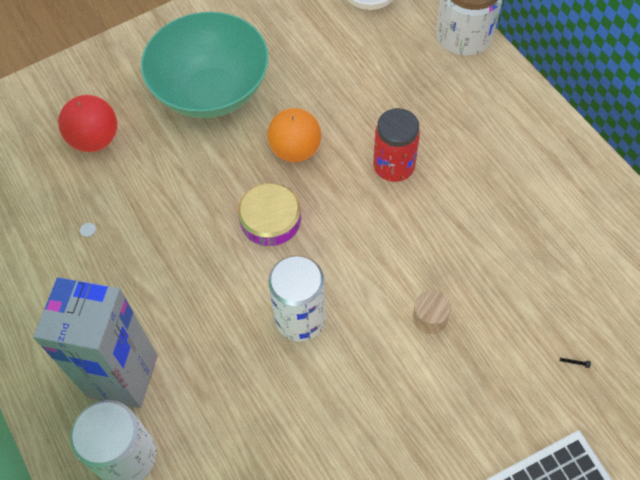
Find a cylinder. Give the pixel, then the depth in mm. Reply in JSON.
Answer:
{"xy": [431, 312], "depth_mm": 1030}

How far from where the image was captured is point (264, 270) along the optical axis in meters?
1.10

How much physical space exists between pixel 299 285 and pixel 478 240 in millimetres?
293

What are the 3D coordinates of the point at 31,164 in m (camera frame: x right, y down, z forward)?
(-0.419, -0.110, 1.193)

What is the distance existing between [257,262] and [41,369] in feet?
1.01

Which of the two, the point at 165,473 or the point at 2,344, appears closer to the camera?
the point at 165,473

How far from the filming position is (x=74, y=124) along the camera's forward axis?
113.9 centimetres

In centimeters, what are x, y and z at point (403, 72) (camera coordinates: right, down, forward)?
(12.8, -25.7, 125.7)

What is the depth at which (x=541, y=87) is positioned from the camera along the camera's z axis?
1.24m

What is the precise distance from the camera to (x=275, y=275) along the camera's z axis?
963 millimetres

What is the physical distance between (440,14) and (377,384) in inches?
22.50

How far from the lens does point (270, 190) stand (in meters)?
1.12

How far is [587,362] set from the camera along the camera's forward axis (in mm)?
1022

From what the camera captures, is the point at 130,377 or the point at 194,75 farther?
the point at 194,75

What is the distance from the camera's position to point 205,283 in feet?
3.59

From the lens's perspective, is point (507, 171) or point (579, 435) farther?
point (507, 171)

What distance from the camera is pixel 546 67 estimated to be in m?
1.51

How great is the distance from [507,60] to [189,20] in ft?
1.61
